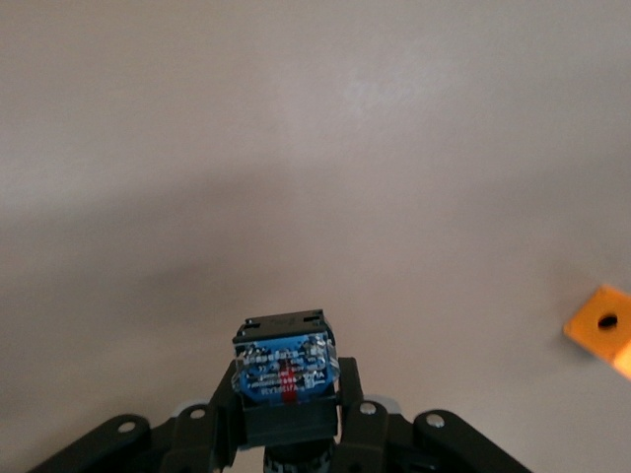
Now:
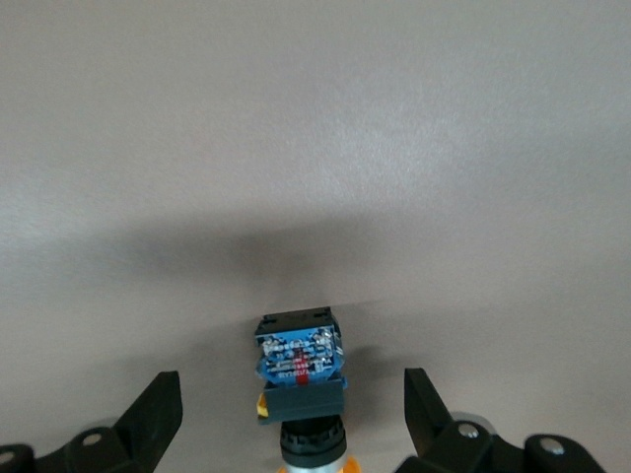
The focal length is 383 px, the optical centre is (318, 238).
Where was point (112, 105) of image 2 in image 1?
[387, 106]
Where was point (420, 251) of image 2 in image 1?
[515, 164]
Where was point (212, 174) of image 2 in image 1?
[429, 135]
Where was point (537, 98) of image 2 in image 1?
[568, 93]
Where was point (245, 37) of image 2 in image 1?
[445, 73]
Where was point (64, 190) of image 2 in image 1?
[364, 145]
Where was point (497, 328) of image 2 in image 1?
[546, 196]
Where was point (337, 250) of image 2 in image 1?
[481, 166]
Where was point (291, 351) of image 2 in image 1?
moved
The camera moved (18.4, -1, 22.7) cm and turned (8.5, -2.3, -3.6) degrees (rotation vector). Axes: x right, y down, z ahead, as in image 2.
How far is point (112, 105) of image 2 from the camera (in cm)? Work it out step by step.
Same point in image 1: (387, 106)
Lens distortion: small
Corrected for the turn = (387, 106) rotated by (-8.5, 2.3, 3.6) degrees = (406, 171)
Shift in x = 406 − 112 = 294 px
Pixels from centre = 406 − 318 = 88 px
Depth = (focal length × move right − pixels from centre × move ahead) / shift = (383 × 18.4 − 88 × 22.7) / 294 = (7047.2 − 1997.6) / 294 = 5049.6 / 294 = 17.2 cm
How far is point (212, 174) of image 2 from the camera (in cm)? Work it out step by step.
Same point in image 1: (429, 135)
Lens distortion: small
Corrected for the turn = (429, 135) rotated by (-8.5, 2.3, 3.6) degrees = (447, 201)
Shift in x = 447 − 212 = 235 px
Pixels from centre = 447 − 318 = 129 px
Depth = (focal length × move right − pixels from centre × move ahead) / shift = (383 × 18.4 − 129 × 22.7) / 235 = (7047.2 − 2928.3) / 235 = 4118.9 / 235 = 17.5 cm
